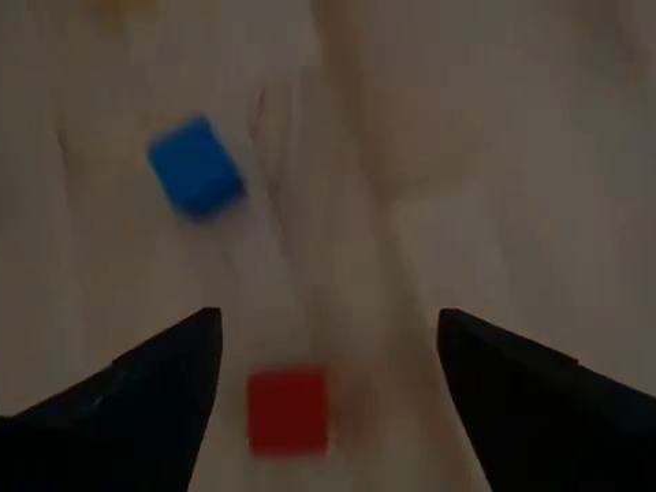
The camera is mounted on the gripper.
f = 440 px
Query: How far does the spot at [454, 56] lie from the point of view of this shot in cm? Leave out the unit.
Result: 21.9
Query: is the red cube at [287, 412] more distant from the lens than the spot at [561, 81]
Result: no
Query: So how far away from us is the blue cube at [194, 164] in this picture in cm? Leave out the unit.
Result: 17.9
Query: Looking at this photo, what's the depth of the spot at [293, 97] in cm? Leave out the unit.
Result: 21.5
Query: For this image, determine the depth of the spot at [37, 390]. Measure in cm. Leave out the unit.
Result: 19.4
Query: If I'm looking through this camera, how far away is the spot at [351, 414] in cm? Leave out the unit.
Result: 19.4
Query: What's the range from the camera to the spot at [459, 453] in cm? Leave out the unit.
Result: 19.2
